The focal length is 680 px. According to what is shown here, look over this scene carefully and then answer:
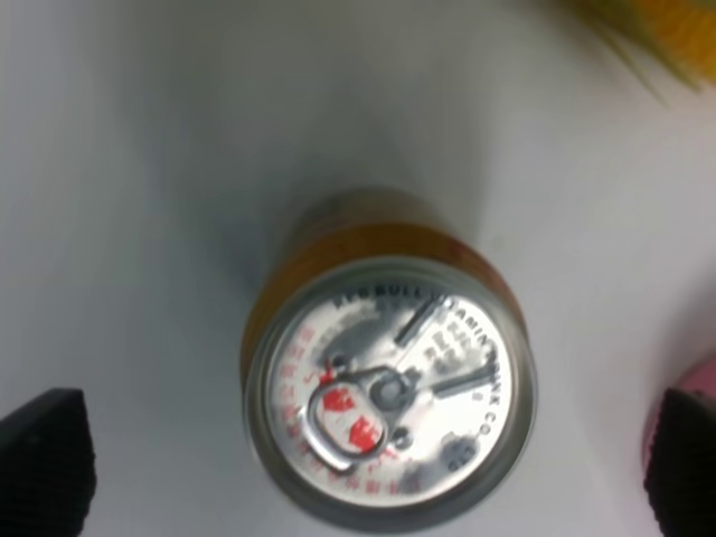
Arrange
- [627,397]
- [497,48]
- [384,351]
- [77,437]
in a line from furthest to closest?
1. [627,397]
2. [497,48]
3. [384,351]
4. [77,437]

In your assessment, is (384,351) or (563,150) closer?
(384,351)

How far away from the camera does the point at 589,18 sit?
20.1 cm

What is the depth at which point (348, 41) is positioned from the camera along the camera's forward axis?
0.658ft

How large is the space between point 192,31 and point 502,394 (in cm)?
13.6

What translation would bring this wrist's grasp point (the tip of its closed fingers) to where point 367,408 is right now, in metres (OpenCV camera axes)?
(-0.001, -0.002, 0.017)

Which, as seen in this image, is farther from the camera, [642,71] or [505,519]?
[505,519]

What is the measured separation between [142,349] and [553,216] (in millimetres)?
137

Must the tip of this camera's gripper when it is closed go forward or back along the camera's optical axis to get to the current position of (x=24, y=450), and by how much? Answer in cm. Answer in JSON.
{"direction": "back", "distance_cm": 2.4}

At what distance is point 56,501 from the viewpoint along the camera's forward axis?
10.6 centimetres

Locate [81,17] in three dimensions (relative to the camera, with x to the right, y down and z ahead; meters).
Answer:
(-0.079, -0.072, 0.196)

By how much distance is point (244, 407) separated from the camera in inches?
5.41

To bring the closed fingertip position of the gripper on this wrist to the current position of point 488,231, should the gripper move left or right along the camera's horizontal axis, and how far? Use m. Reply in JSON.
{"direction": "right", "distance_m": 0.038}

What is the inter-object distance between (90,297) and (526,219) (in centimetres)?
13.9

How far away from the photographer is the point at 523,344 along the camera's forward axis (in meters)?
0.13

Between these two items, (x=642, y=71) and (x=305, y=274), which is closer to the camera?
(x=305, y=274)

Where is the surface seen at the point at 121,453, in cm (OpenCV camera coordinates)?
(-7.9, 6.1, 22.8)

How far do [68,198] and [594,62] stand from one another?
0.535 feet

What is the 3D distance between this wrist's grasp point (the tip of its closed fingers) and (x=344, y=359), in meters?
0.02

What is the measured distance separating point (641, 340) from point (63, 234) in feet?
0.62

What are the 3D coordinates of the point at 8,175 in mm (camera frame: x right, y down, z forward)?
(-105, -28, 205)

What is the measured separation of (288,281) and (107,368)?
0.362 ft

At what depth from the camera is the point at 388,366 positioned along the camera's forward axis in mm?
134

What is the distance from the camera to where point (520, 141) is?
0.21 meters

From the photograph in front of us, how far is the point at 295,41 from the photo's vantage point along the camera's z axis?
20.0 centimetres

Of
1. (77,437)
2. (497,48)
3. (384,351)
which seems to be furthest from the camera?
(497,48)

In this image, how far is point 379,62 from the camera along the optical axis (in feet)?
0.66
